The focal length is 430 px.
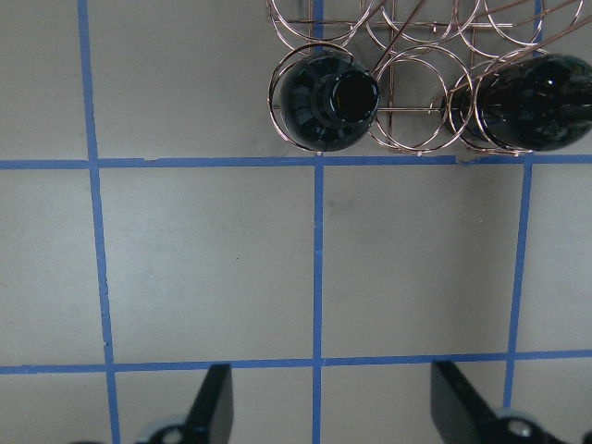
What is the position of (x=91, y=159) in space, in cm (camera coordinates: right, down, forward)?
(-22.7, -6.4, 46.0)

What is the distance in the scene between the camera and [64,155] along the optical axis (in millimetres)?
458

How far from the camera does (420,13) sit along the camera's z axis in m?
0.45

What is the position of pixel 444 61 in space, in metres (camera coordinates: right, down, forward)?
(0.153, -0.169, 0.459)

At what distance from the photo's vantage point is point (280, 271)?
0.49m

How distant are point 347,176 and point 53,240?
0.33 metres

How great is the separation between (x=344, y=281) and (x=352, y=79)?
1.044 feet

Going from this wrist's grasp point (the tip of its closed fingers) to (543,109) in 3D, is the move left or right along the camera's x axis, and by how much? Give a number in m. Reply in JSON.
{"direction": "right", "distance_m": 0.161}

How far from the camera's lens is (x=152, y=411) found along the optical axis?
51.3 centimetres

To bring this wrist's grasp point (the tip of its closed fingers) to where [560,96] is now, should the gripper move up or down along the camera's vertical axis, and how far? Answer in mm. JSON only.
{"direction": "up", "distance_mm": 144}

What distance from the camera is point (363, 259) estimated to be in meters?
0.49

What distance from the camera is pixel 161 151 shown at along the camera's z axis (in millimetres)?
462

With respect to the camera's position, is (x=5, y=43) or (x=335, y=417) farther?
(x=335, y=417)

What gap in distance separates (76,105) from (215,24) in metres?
0.17

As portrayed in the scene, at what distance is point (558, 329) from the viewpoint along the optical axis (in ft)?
1.70

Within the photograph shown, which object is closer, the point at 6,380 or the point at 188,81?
the point at 188,81

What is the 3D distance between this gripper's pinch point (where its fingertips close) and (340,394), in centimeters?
39.4

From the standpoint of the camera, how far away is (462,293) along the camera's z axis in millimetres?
505

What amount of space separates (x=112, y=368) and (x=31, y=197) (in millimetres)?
215

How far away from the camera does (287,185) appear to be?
474mm

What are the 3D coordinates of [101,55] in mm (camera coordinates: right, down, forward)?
(-208, -171, 443)

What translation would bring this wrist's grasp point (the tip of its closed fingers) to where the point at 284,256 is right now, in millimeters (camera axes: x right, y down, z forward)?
(-30, -17, 328)

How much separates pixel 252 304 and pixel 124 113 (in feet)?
0.83

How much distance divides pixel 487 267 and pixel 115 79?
0.46 m
